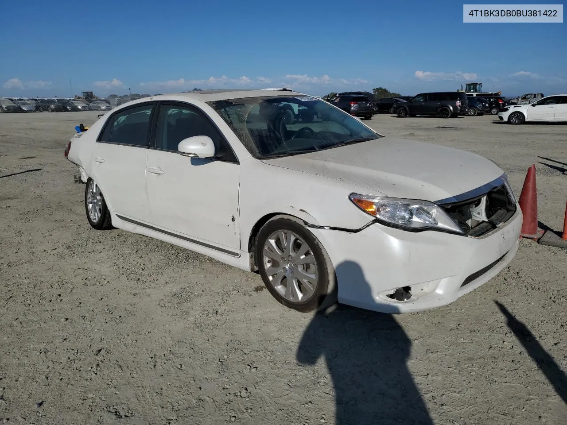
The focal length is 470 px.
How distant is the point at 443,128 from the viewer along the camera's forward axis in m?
21.0

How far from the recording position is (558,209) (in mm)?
6363

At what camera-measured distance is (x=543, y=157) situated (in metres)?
11.3

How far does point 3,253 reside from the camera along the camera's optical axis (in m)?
5.15

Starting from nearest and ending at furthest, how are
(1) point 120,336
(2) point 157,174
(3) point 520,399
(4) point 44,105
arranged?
(3) point 520,399, (1) point 120,336, (2) point 157,174, (4) point 44,105

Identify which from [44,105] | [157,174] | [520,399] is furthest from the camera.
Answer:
[44,105]

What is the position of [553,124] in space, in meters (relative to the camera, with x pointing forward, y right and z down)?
(22.38, 12.79, -4.16)

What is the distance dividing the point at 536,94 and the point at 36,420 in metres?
42.7

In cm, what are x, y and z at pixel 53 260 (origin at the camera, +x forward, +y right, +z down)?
(492, -240, 50)

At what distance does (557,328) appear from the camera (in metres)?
3.29

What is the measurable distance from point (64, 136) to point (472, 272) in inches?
719

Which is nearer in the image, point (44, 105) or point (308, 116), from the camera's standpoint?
point (308, 116)

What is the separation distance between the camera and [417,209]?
3090mm

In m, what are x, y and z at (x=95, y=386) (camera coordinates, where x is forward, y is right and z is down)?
(2.85, -1.13, 1.05)

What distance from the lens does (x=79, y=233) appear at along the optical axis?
227 inches

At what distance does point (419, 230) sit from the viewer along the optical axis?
9.98 feet

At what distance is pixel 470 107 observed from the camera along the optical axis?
3162cm

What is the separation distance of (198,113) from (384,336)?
2.48 metres

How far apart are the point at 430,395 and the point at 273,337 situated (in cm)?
113

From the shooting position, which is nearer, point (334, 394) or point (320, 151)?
point (334, 394)

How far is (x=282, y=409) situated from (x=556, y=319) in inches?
85.3

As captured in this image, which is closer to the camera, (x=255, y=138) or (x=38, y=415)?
(x=38, y=415)

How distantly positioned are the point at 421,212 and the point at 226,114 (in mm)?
1950
